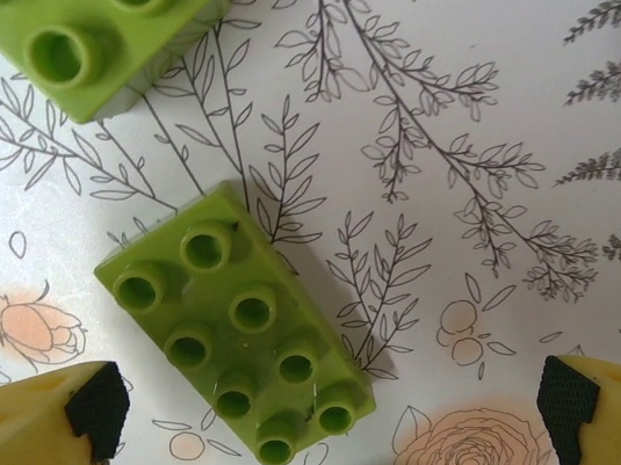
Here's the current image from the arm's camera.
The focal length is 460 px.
Operator: For a person standing opposite the camera and facing it, which side of the square green brick located at <76, 6> is the oblong green brick located at <238, 336> on from their point of view, right or left?
Robot: left
Operator: To touch the oblong green brick located at <238, 336> and then the square green brick located at <76, 6>, should the gripper travel to the right or left?
Robot: left
